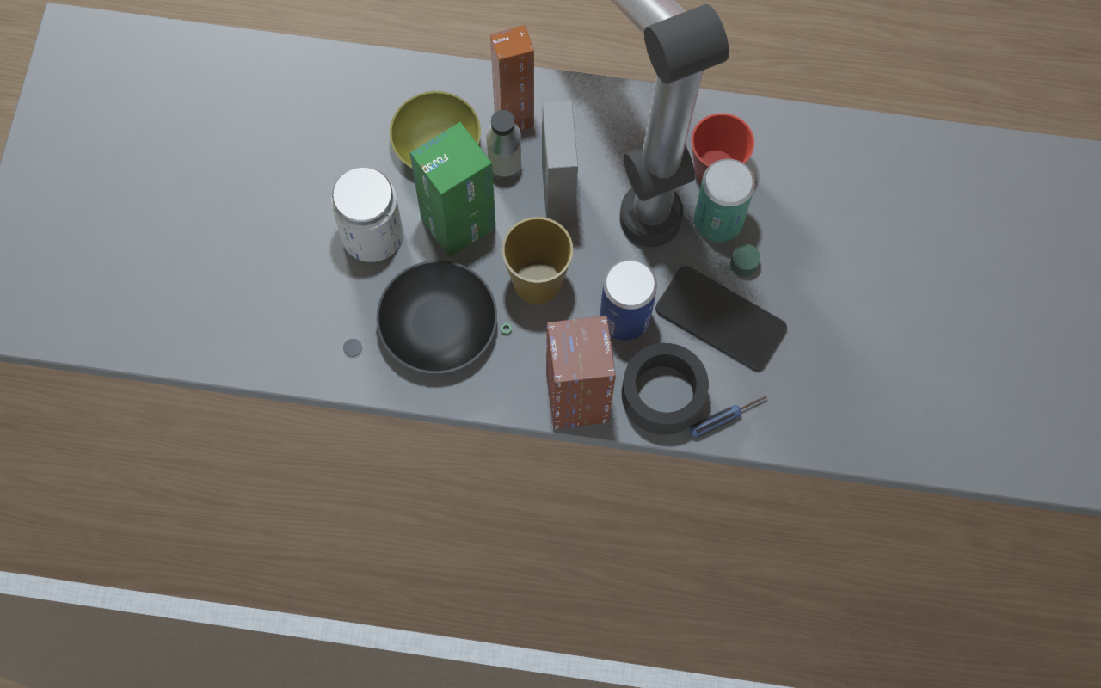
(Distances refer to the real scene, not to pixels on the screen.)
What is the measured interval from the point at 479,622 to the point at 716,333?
0.977 meters

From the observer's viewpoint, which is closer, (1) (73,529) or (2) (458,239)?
(2) (458,239)

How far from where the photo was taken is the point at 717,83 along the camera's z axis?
3117mm

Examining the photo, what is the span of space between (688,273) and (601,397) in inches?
10.09

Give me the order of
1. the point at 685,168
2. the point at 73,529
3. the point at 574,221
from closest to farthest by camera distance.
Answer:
the point at 685,168 < the point at 574,221 < the point at 73,529

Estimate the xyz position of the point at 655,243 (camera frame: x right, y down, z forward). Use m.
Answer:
(0.138, -0.131, 2.028)

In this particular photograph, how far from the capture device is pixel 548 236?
1.965 meters

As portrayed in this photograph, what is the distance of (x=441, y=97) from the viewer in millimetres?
2082

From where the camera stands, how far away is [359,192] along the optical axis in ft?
6.308

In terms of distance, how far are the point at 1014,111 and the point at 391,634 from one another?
6.947 feet

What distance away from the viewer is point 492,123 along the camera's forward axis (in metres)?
1.954

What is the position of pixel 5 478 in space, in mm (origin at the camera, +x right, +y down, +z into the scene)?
(-997, 246, 2835)

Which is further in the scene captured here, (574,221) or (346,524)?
(346,524)

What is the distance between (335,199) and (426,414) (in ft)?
0.962

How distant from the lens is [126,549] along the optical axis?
2793mm

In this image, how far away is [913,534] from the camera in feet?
9.234

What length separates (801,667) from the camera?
8.968ft
